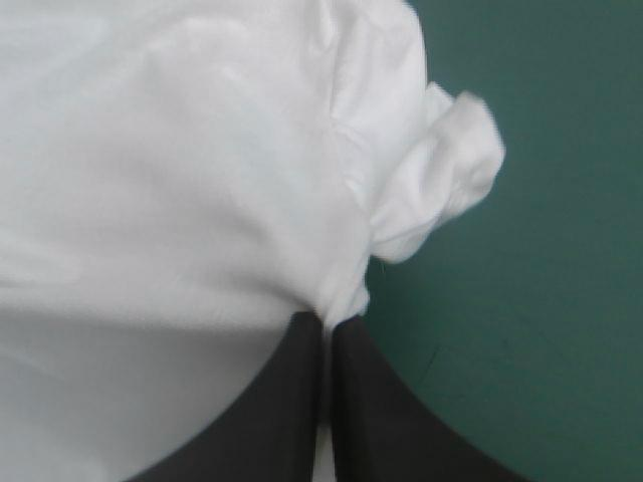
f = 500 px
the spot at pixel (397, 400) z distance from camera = 3.2in
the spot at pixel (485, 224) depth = 10.4in
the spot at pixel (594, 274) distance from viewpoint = 10.2in
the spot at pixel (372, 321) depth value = 10.6in
